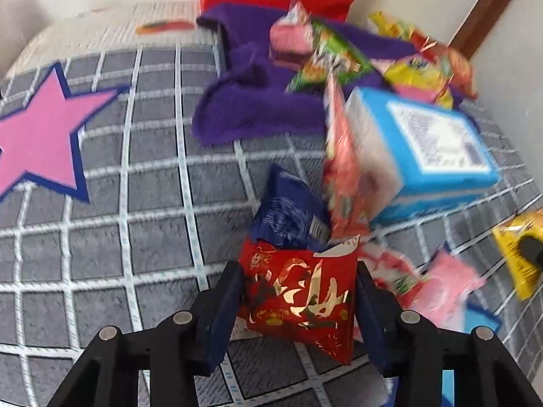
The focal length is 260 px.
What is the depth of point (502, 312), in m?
0.183
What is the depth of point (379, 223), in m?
0.189
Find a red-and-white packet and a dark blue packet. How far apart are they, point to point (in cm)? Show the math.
Red-and-white packet: at (343, 168), depth ≈ 16.5 cm
Dark blue packet: at (287, 211), depth ≈ 14.7 cm
Offset in the image plane ≈ 4.4 cm
Depth offset = 16.5 - 14.7 = 1.8 cm
Straight-line distance = √(offset in the image plane² + depth offset²) = √(4.4² + 1.8²) = 4.8 cm
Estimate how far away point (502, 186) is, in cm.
30.4
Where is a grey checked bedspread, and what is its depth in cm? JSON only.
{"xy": [87, 267], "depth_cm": 11.1}
